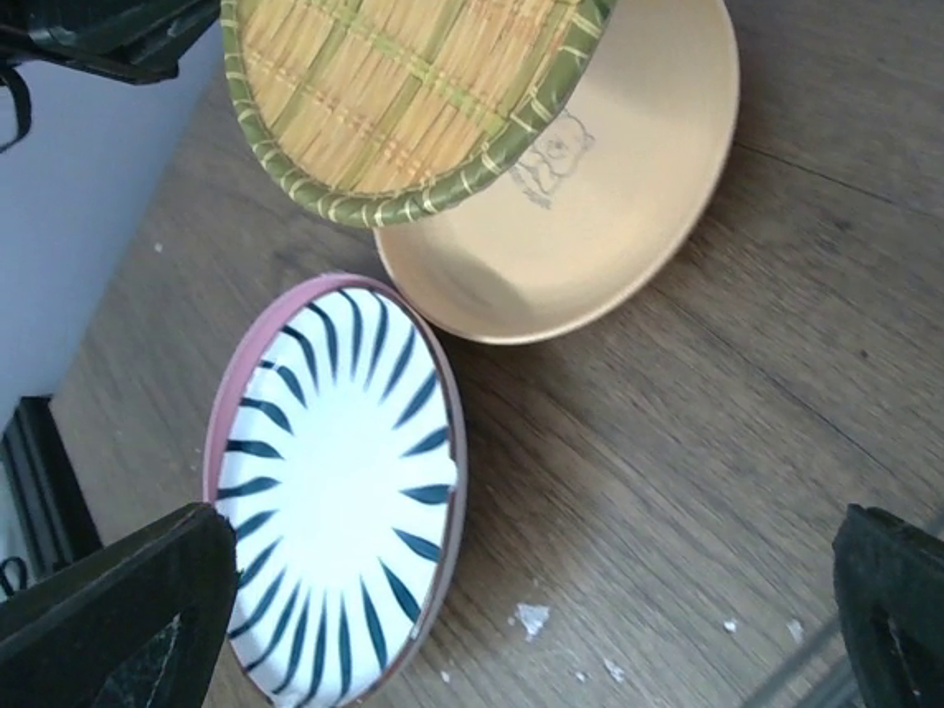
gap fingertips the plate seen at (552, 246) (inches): 9
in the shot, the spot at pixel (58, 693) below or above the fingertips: below
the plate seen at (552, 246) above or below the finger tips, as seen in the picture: above
